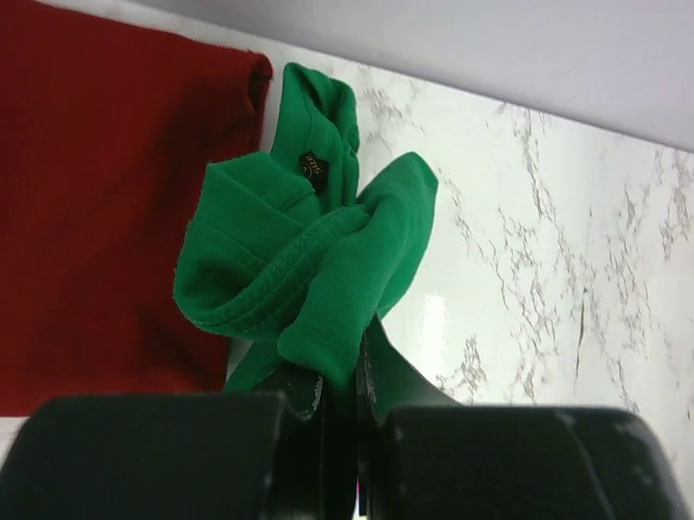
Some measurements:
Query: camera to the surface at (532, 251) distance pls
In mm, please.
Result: 419 mm
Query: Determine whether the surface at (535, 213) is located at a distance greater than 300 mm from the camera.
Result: yep
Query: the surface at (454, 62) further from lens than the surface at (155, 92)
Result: yep
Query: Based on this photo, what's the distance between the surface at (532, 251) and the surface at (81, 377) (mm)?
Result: 386 mm
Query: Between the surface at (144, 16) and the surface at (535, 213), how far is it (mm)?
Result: 362 mm
